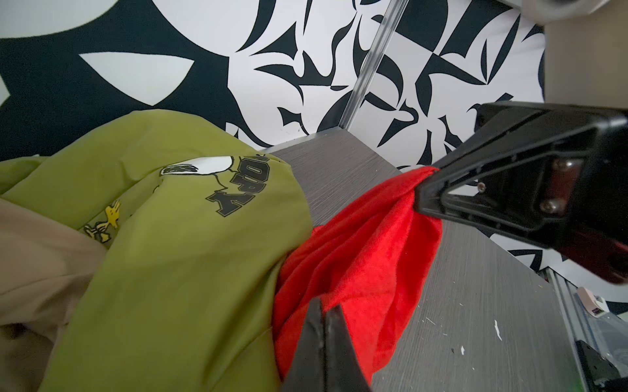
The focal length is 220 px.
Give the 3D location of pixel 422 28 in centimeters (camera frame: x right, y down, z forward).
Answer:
(28.1, -41.8, 61.1)

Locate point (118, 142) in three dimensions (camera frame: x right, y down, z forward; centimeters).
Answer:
(-25.0, -5.3, 26.8)

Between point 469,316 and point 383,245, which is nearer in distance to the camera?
point 383,245

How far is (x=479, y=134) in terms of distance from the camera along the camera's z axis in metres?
0.126

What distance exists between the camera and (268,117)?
1.661ft

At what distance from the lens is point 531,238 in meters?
0.121

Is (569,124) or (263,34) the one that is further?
(263,34)

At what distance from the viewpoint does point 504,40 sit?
525 millimetres

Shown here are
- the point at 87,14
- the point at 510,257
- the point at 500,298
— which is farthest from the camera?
the point at 510,257

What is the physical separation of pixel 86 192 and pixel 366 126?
0.730 metres

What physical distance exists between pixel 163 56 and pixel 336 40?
0.389 metres

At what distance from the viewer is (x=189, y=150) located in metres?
0.309

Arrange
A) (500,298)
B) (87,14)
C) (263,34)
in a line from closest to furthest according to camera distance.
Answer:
(87,14), (263,34), (500,298)

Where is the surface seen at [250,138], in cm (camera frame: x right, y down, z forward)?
(-16.2, -10.7, 50.1)

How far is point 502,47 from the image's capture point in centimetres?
52.9

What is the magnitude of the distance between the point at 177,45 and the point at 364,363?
0.390 m

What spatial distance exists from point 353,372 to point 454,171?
9.8 cm

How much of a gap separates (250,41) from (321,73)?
23.4 centimetres

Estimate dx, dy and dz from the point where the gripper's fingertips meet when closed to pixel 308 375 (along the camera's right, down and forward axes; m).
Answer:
(-0.003, -0.005, -0.037)

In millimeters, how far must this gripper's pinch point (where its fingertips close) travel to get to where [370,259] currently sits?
32

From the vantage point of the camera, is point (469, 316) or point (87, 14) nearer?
point (87, 14)

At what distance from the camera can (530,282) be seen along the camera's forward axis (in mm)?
537

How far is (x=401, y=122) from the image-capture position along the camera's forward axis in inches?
28.46

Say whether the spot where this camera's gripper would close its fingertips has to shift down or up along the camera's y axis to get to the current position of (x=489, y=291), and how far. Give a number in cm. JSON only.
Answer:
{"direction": "down", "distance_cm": 15.4}

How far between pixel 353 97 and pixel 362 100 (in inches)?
1.36

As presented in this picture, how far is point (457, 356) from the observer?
336mm

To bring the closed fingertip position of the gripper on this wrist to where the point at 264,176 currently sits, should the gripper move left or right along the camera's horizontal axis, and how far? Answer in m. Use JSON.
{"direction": "left", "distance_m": 0.072}
